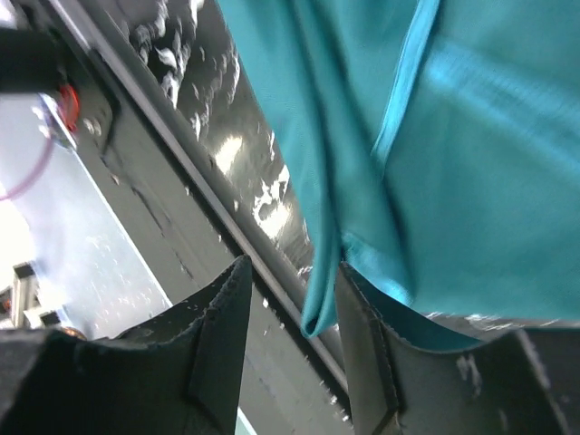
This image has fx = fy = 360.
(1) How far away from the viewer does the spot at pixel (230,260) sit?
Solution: 28.2 centimetres
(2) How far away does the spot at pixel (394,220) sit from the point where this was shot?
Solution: 17.4 centimetres
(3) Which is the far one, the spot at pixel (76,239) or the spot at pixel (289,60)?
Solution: the spot at pixel (76,239)
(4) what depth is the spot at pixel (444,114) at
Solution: 15.7 centimetres
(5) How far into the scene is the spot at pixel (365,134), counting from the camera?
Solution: 17.1 centimetres
